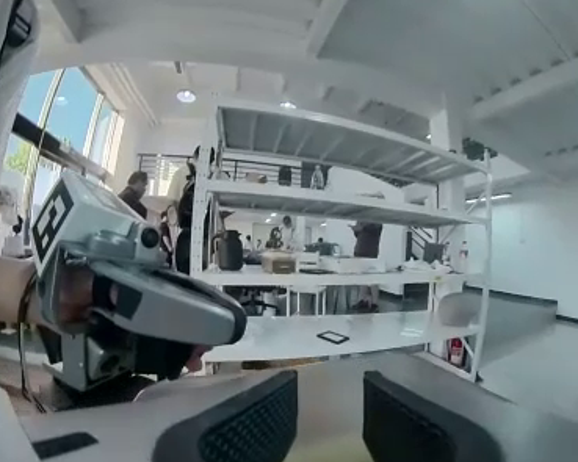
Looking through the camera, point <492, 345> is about 7.1 feet away.
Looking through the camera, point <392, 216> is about 5.4 feet away.
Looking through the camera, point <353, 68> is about 6.3 feet away.
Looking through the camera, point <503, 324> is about 8.9 feet away.
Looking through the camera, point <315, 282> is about 3.9 feet away.
